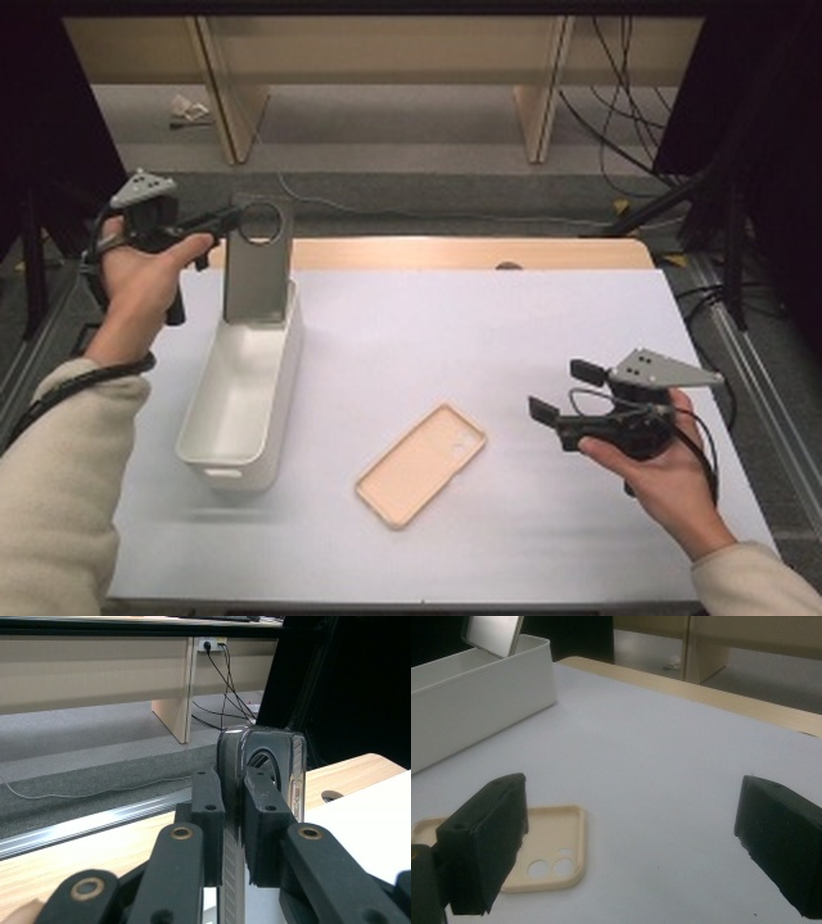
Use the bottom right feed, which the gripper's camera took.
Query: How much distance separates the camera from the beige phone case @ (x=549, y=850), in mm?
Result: 240 millimetres.
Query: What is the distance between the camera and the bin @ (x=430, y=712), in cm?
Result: 31.6 centimetres.
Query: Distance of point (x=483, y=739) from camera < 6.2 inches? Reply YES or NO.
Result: NO.
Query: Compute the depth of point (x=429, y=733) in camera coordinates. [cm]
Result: 32.5 centimetres.
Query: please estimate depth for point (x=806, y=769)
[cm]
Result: 29.6 centimetres.
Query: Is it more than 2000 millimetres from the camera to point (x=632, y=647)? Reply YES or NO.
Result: YES.
